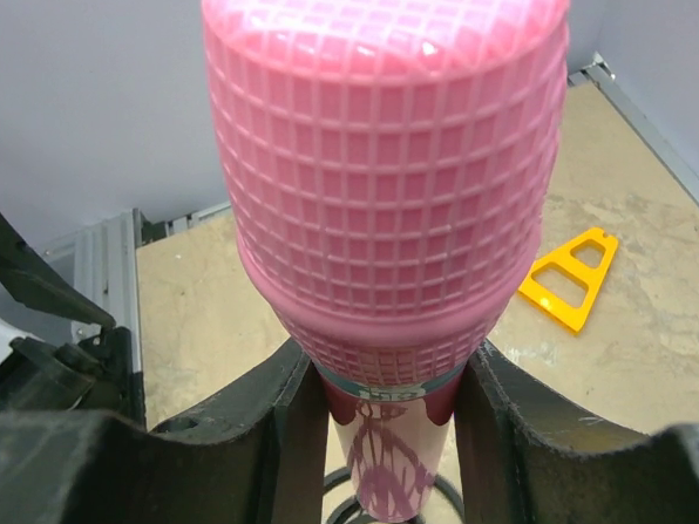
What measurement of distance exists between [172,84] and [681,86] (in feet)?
2.039

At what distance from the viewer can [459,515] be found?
18.67 inches

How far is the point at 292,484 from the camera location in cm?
8.5

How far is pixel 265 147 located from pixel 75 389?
54.2cm

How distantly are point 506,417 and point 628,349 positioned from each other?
1.694 ft

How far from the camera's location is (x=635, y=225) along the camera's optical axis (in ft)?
1.900

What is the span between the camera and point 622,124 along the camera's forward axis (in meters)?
0.659

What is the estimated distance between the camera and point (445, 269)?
0.236 ft

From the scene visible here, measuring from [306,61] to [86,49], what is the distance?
62.8cm

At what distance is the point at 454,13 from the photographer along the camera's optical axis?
0.179ft

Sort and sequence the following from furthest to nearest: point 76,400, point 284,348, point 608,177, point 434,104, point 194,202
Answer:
point 194,202 → point 608,177 → point 76,400 → point 284,348 → point 434,104

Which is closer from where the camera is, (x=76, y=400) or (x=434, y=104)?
(x=434, y=104)

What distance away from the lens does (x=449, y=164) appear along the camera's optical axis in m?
0.060

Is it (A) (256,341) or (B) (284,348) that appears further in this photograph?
(A) (256,341)

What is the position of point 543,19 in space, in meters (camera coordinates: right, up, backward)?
(0.022, 0.028, -0.056)

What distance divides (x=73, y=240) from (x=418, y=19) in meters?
0.838

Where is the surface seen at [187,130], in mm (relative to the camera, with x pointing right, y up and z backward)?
(-211, 172, -692)

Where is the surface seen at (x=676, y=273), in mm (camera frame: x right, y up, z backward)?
(367, -13, -538)

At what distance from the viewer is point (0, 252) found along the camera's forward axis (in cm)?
34.8

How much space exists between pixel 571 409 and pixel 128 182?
0.755 meters

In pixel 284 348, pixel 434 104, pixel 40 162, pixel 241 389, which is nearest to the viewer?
pixel 434 104

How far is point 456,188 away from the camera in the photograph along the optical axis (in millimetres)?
63
